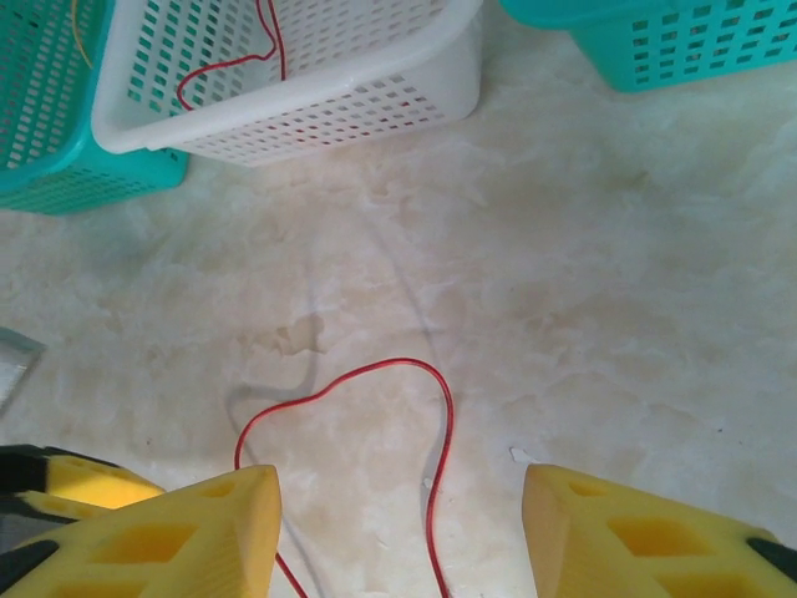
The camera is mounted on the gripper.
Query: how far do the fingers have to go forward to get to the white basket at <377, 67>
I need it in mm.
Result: 166 mm forward.
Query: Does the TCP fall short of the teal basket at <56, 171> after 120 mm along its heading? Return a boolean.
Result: True
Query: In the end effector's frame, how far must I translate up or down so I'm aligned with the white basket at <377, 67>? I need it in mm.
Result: It's 73 mm up in the gripper's frame.
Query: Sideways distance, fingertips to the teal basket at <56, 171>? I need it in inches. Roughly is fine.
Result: 9 in left, more or less.
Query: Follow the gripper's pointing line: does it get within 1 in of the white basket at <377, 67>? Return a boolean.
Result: False
